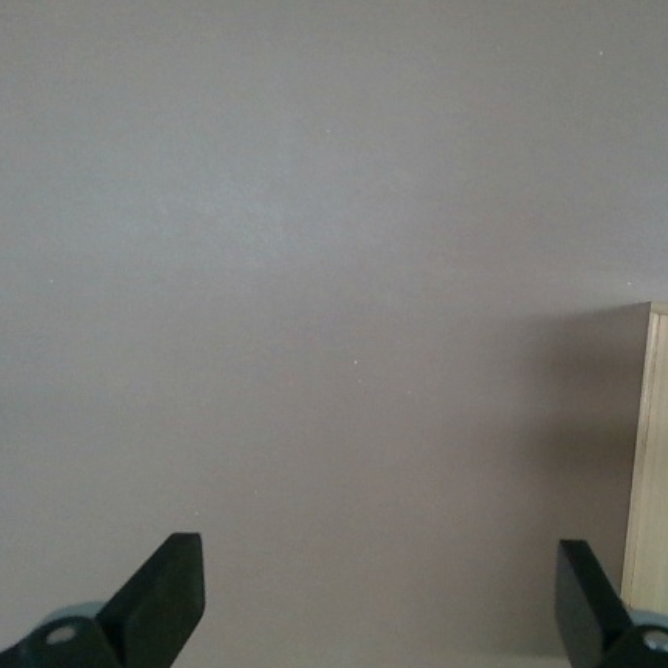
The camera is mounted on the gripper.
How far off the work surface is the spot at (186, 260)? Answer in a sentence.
It's 0.0 cm up.

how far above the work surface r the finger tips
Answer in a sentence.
The drop is 48.4 cm.

